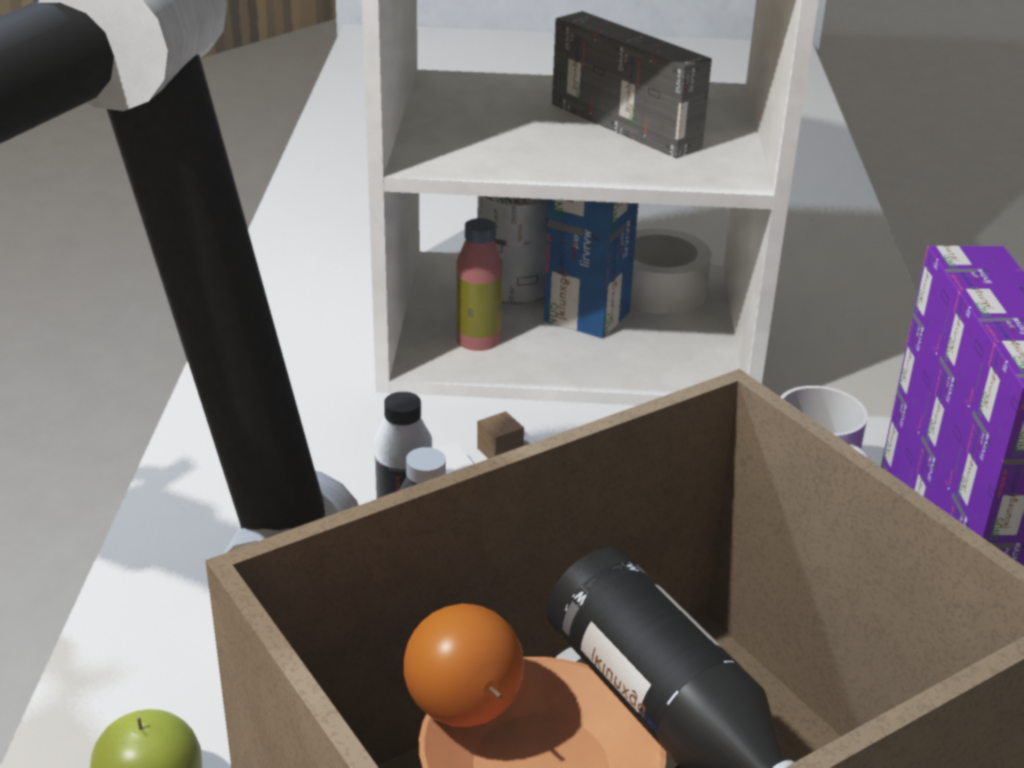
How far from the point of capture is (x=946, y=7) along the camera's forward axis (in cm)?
499.2

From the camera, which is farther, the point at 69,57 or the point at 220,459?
the point at 220,459

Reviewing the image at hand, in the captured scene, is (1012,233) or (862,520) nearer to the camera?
(862,520)

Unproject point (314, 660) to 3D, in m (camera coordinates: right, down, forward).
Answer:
(-0.123, 0.172, 0.852)

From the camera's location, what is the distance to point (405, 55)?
4.344 ft

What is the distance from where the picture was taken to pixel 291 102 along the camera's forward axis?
4056 millimetres

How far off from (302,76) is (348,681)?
3.589 metres

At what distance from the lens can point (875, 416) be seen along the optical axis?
1317mm

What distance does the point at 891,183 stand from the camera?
3678 millimetres

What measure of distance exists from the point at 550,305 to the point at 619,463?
50.6cm

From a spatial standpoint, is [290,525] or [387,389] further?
[387,389]

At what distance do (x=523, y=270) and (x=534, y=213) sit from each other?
0.065 m

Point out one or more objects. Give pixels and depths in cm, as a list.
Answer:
- box (631, 83): 126.6 cm
- bottle (479, 288): 133.5 cm

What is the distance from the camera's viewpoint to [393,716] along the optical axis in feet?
3.020

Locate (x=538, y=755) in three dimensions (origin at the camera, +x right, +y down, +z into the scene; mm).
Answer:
(15, 217, 800)

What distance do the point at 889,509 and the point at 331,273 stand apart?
826 mm

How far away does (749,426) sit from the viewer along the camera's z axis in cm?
95.8

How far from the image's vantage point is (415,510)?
839mm
